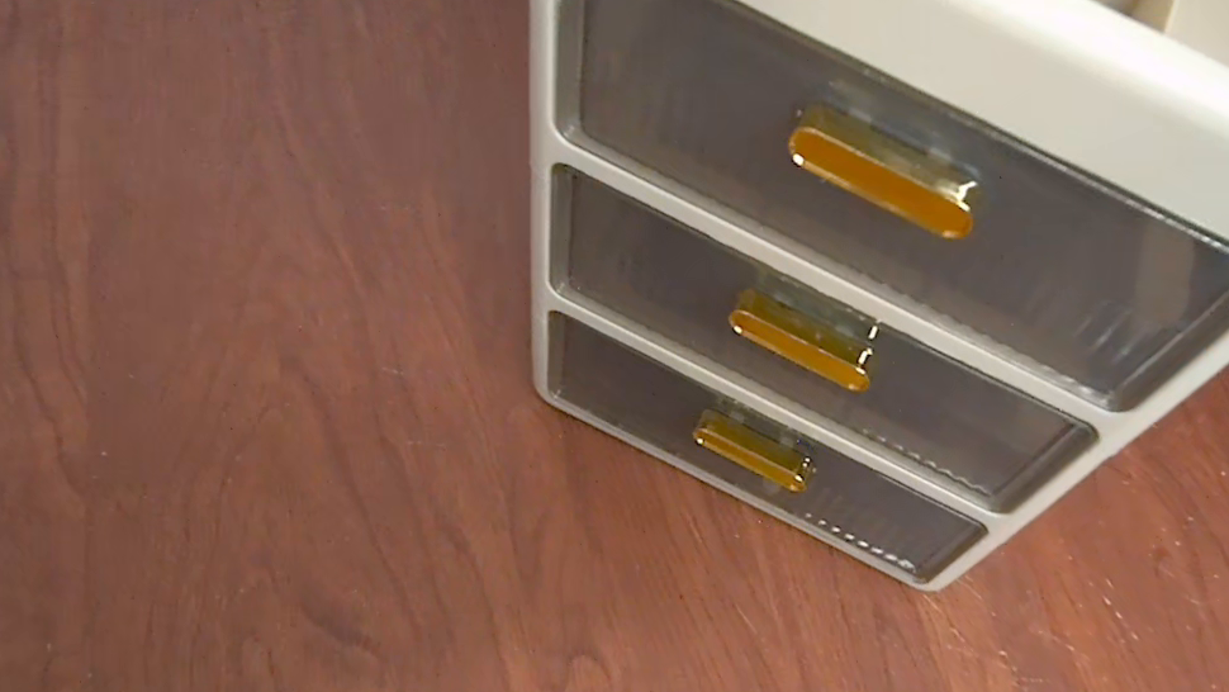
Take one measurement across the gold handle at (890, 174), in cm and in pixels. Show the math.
True size ≈ 4.9 cm
Edge pixels: (795, 128), (972, 214)
Apparent size = √((972 - 795)² + (214 - 128)²) = 197 px
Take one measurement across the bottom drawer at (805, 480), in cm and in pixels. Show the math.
True size ≈ 18.7 cm
Edge pixels: (549, 353), (956, 555)
Apparent size = √((956 - 549)² + (555 - 353)²) = 454 px
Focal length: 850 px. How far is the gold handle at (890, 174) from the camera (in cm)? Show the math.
Depth = focal length × true size / apparent size = 850 × 4.9 / 197 = 21.1 cm
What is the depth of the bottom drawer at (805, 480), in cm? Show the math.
Depth = focal length × true size / apparent size = 850 × 18.7 / 454 = 35.0 cm
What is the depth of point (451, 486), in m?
0.371
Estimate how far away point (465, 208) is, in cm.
43.7
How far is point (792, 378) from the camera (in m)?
0.306
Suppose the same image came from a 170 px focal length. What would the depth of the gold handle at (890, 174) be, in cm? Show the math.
Depth = focal length × true size / apparent size = 170 × 4.9 / 197 = 4.2 cm
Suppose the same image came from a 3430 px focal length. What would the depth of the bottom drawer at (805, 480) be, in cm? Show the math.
Depth = focal length × true size / apparent size = 3430 × 18.7 / 454 = 141.3 cm
